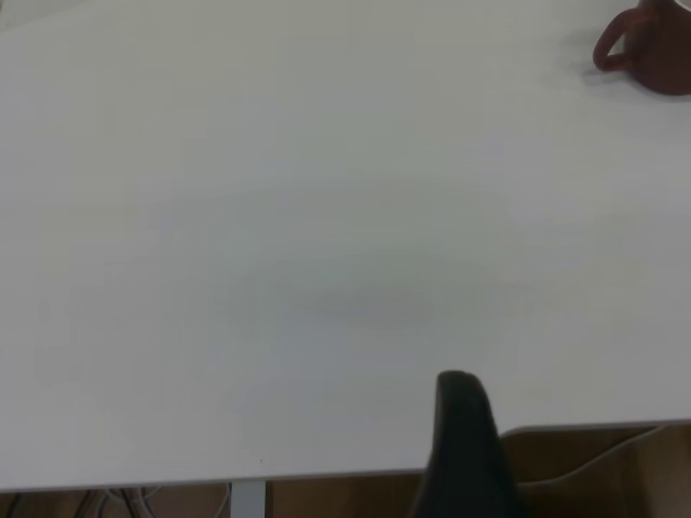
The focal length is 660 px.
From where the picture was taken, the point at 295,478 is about 18.2 inches away.
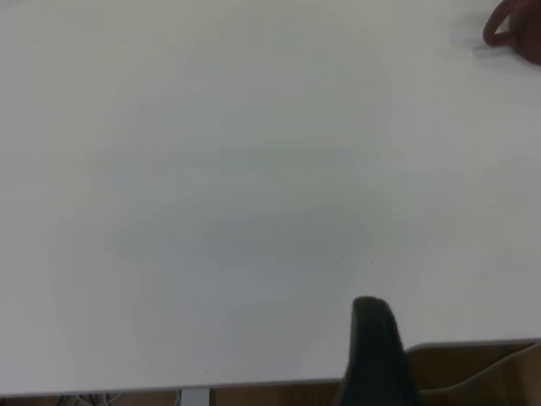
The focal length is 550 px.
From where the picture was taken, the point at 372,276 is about 19.3 inches away.
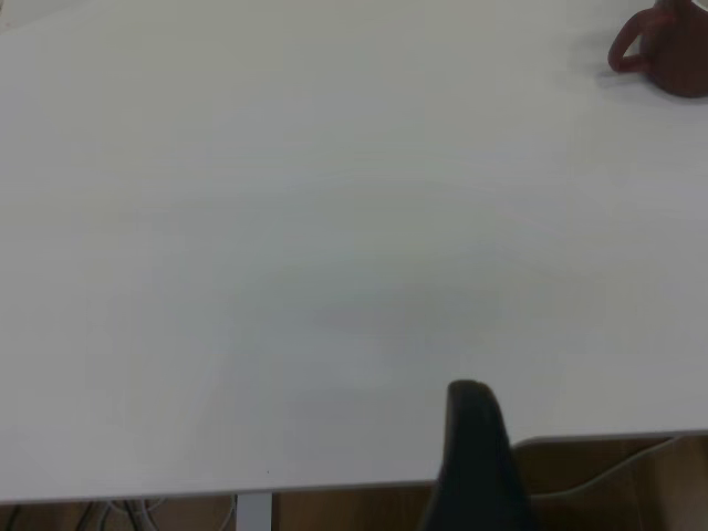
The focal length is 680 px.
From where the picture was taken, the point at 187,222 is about 21.7 inches away.
